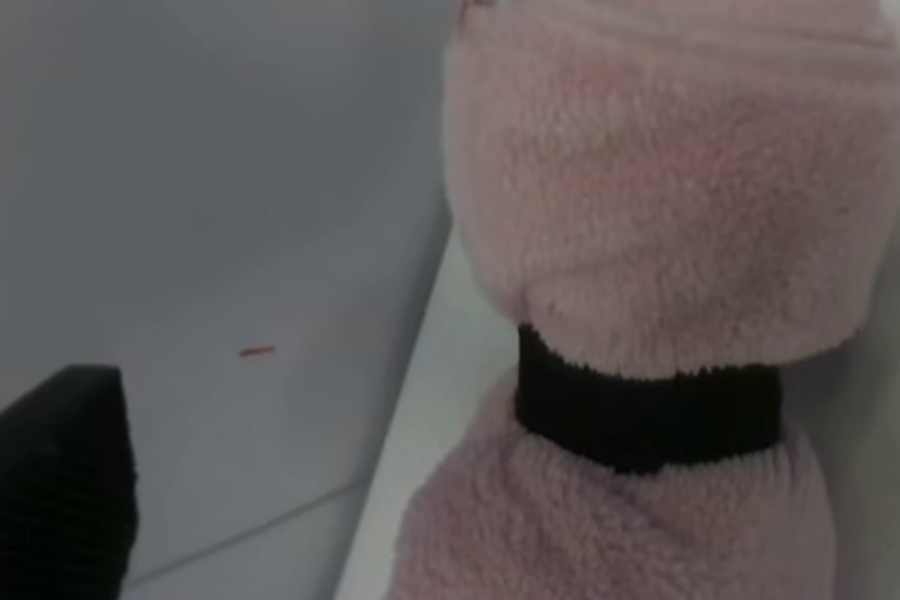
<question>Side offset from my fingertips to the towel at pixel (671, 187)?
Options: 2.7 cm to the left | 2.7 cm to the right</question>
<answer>2.7 cm to the right</answer>
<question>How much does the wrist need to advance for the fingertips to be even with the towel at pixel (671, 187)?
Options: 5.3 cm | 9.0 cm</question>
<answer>9.0 cm</answer>
